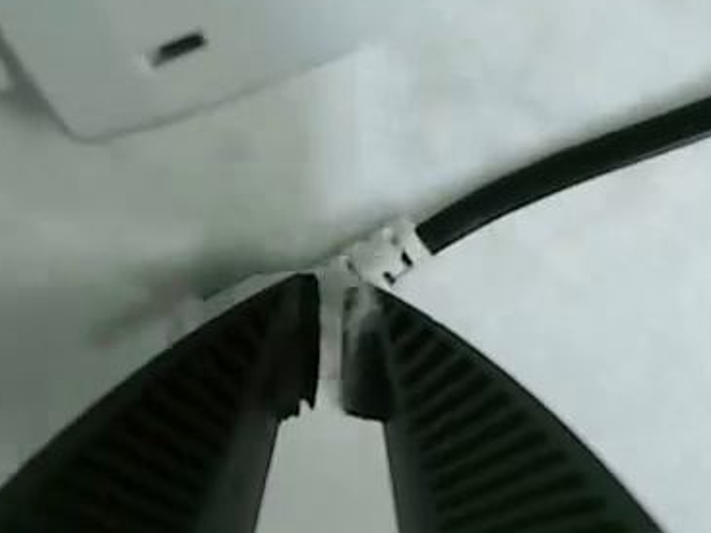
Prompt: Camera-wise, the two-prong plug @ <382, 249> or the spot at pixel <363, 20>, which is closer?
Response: spot at pixel <363, 20>

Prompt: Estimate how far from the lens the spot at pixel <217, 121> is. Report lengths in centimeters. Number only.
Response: 12.6

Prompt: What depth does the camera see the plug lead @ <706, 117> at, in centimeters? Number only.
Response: 12.6

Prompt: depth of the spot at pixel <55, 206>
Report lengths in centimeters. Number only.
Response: 13.4

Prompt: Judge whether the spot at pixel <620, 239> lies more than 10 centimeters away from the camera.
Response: yes

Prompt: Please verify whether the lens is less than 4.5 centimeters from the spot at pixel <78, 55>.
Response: no

